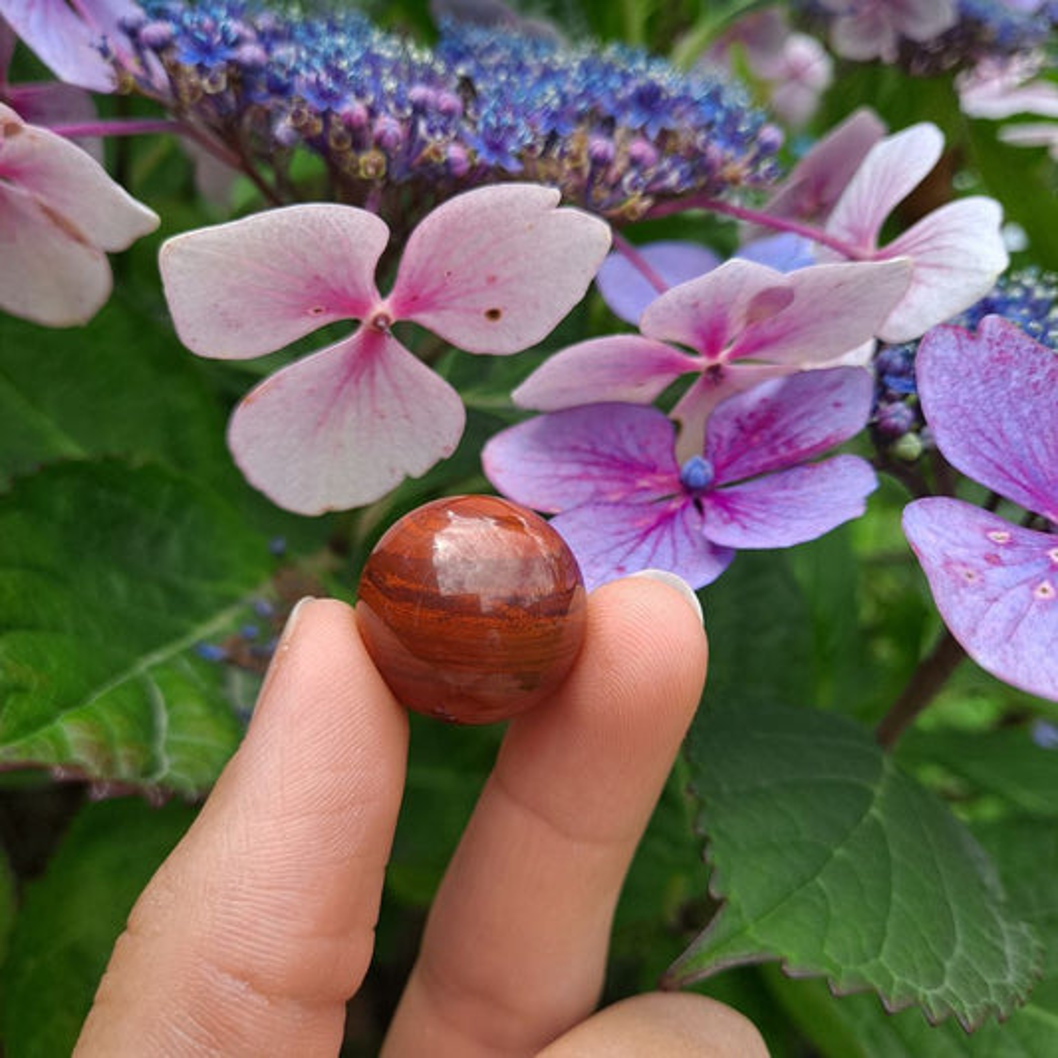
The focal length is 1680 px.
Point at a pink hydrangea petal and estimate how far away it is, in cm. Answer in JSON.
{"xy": [344, 425], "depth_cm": 17.3}
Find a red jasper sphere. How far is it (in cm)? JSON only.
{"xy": [471, 608], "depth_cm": 14.7}
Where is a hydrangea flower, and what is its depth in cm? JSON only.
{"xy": [372, 372], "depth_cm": 17.1}
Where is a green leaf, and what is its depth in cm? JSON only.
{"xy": [848, 870], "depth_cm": 17.4}
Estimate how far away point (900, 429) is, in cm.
17.2
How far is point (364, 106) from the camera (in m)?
0.175
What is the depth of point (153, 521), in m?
0.205
